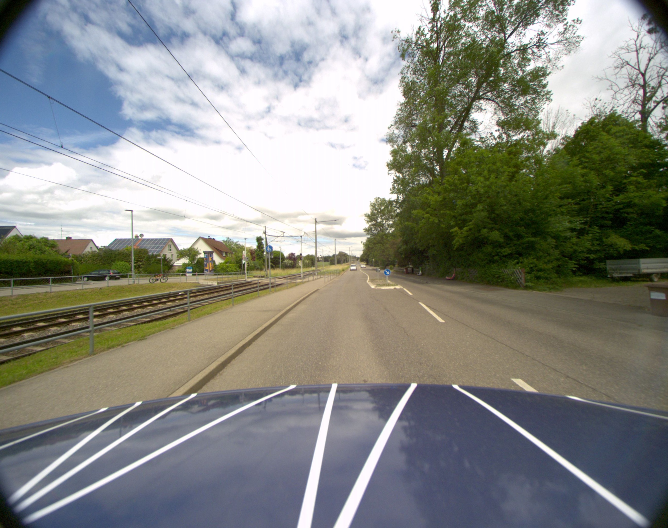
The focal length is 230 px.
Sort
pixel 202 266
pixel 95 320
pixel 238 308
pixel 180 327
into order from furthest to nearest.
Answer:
pixel 202 266
pixel 95 320
pixel 238 308
pixel 180 327

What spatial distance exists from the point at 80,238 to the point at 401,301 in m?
84.5

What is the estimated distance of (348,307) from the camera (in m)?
8.90

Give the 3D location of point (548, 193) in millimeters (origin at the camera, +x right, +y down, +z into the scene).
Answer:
(12404, -4260, 13634)

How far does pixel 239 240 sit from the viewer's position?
249 feet

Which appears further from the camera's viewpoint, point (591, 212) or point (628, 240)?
point (591, 212)

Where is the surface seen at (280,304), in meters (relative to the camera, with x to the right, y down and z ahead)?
(-2.24, 1.54, 9.48)

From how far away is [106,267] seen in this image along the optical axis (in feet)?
108

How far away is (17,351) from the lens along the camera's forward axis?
6512mm

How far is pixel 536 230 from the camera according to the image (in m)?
14.8

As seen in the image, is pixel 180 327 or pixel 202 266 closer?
pixel 180 327

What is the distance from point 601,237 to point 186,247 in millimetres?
49006

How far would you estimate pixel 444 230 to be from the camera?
19274 mm

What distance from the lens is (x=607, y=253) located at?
16.1 meters

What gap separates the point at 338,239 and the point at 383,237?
1826cm

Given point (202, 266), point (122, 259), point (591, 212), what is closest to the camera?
point (591, 212)

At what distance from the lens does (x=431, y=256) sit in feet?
82.0

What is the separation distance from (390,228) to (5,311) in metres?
54.5

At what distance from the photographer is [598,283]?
15.0 m

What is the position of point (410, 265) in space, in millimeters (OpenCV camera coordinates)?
(12485, -140, 38709)

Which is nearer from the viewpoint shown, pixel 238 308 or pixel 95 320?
pixel 238 308

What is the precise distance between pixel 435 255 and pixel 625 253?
41.7 ft

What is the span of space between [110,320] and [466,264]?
72.0 ft
